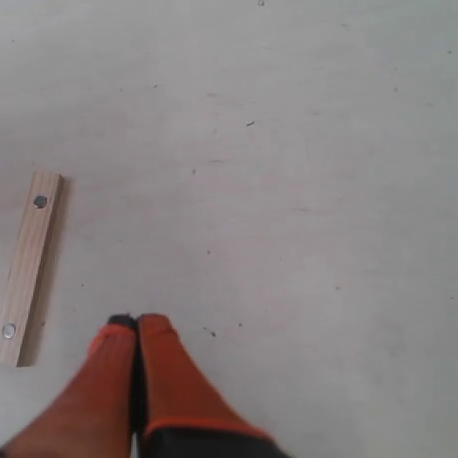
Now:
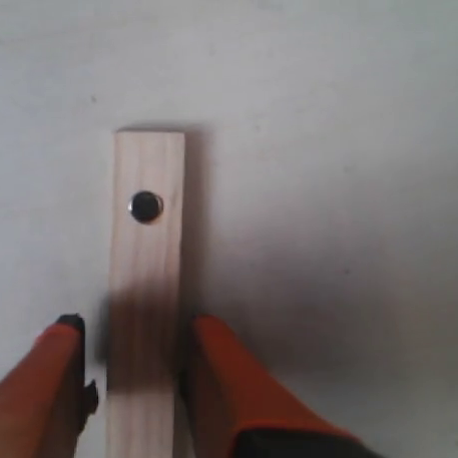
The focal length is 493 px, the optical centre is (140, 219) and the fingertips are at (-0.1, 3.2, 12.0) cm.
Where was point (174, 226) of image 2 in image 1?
[48, 214]
